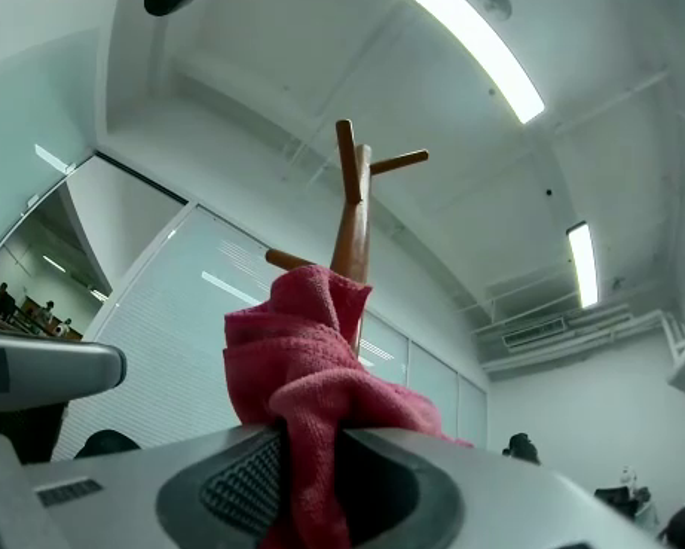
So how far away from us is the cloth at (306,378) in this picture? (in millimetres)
roughly 85 mm
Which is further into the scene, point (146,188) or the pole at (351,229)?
point (146,188)
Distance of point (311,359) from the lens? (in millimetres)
roughly 92 mm
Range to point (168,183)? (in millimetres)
roughly 1139 mm
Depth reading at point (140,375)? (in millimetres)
roughly 668 mm
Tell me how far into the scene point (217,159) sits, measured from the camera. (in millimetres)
roughly 1447 mm
